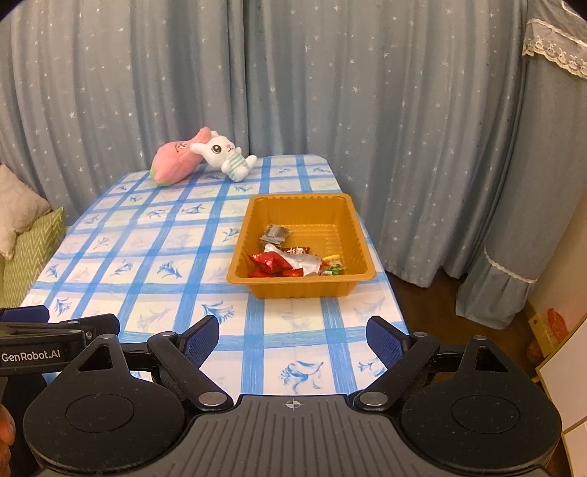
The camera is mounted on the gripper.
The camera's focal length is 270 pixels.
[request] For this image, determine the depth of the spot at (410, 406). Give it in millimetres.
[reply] About 52 millimetres from the camera.
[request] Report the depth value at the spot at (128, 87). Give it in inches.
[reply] About 29.7 inches.
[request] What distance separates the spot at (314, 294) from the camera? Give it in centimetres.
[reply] 41.8 centimetres.
